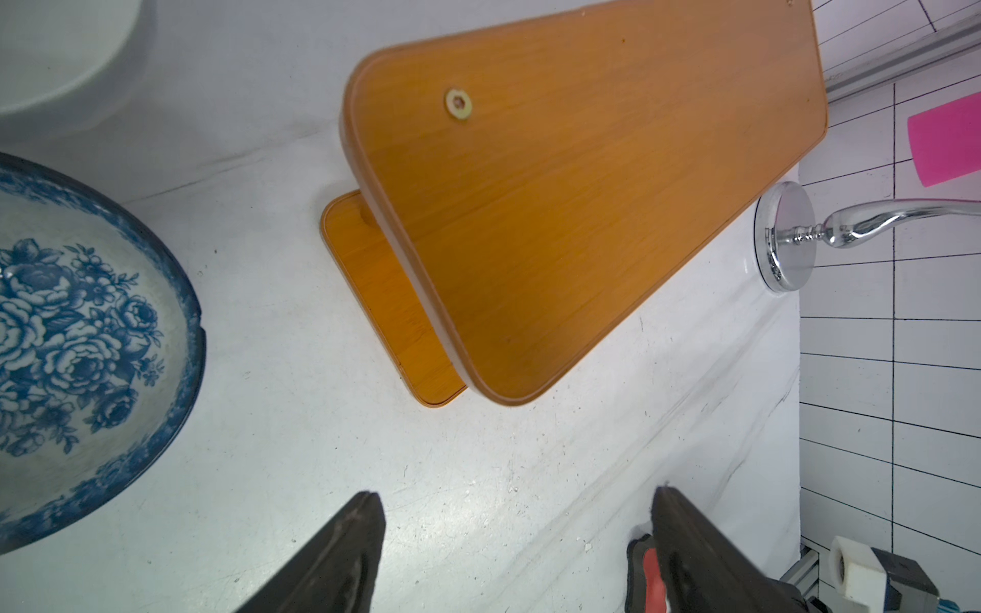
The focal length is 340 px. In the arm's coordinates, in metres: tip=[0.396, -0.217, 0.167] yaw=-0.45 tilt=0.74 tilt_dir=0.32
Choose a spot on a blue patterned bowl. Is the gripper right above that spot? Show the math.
Blue patterned bowl: at (100, 311)
Where the gripper would land: (380, 398)
Offset right in the image ≈ -0.118 m
Offset up in the image ≈ 0.051 m
Image right, in the arm's axes = (cos(yaw), sin(yaw)) = (cos(-0.45), sin(-0.45)) = (0.900, -0.435)
Image up, in the arm's axes = (-sin(yaw), cos(yaw)) = (0.435, 0.900)
Move = offset right × image right + offset up × image up = -0.118 × (0.900, -0.435) + 0.051 × (0.435, 0.900) = (-0.084, 0.097) m
New position = tip + move = (0.396, -0.217) + (-0.084, 0.097) = (0.312, -0.120) m
Length of the move = √((-0.084)² + 0.097²) = 0.128 m
Lined up (within 0.02 m)? 0.128 ≥ 0.02, so no
